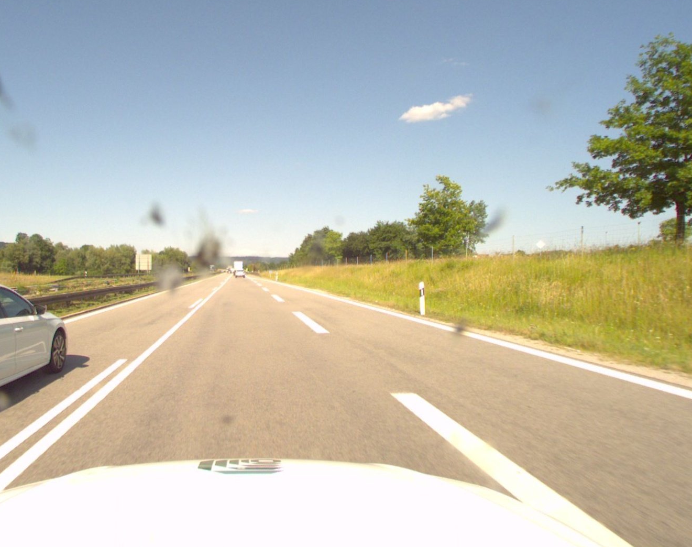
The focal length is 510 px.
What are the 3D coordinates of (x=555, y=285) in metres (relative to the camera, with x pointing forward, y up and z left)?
(18.81, -0.38, -6.53)

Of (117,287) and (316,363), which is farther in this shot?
(117,287)

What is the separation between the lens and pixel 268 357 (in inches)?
342

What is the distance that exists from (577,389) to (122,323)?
11612 mm

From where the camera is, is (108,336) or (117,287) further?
(117,287)

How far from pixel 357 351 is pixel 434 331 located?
358cm

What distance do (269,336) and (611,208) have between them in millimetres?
18864

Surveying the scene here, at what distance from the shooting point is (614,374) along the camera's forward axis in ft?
27.3

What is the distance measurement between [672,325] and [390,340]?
657 centimetres

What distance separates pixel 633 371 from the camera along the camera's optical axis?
8.54 metres

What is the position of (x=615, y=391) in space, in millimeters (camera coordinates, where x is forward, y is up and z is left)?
(6996, -1391, -3069)

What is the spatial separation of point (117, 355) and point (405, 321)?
8.51m

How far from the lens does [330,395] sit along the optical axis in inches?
244

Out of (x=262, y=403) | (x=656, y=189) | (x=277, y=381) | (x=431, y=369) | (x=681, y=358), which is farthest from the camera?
(x=656, y=189)

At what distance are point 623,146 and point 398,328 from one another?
42.3 ft

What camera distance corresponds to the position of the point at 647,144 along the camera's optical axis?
21945 mm

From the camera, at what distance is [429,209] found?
42392 millimetres

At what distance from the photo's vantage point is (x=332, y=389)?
6514mm

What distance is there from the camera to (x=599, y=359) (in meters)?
9.52

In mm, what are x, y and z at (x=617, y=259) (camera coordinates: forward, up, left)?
(20372, 484, -9037)

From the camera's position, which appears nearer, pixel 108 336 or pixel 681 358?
pixel 681 358

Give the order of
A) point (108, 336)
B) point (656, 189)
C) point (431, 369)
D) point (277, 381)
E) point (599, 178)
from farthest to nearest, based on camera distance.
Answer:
point (656, 189), point (599, 178), point (108, 336), point (431, 369), point (277, 381)

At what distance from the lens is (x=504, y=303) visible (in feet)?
64.8
